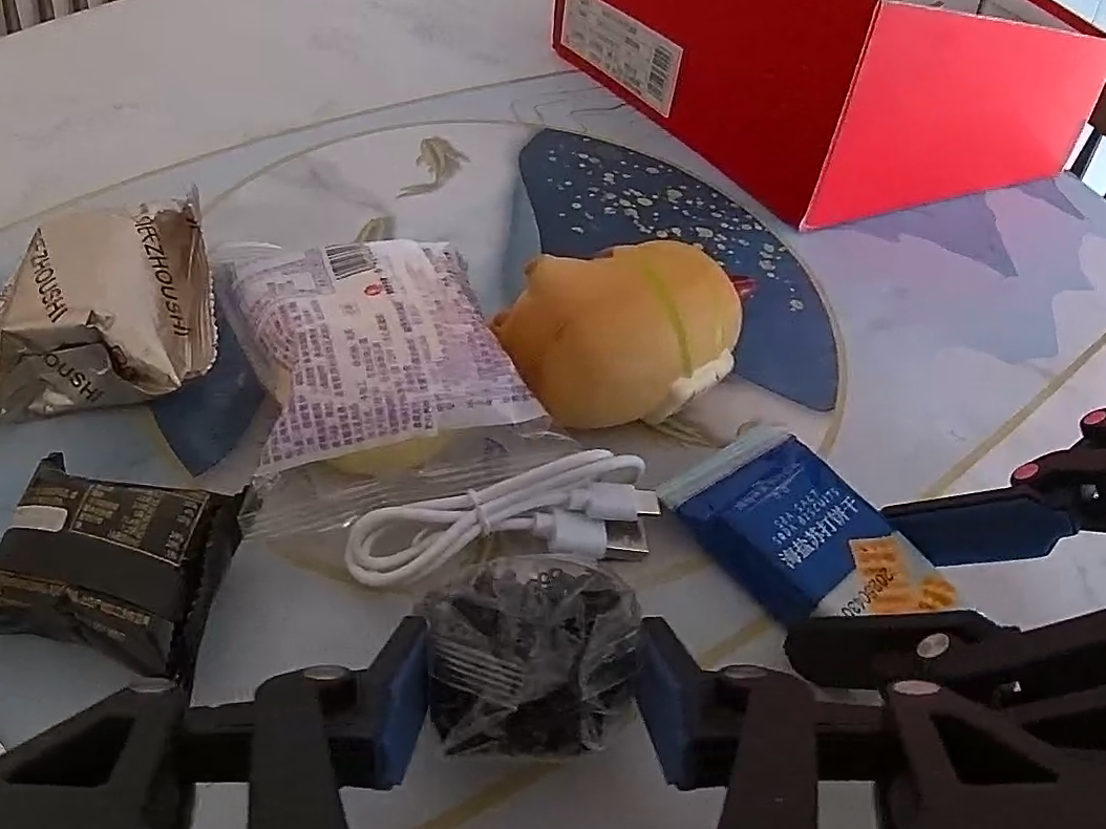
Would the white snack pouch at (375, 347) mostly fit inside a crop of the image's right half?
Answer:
No.
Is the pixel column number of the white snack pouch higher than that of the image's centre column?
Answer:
No.
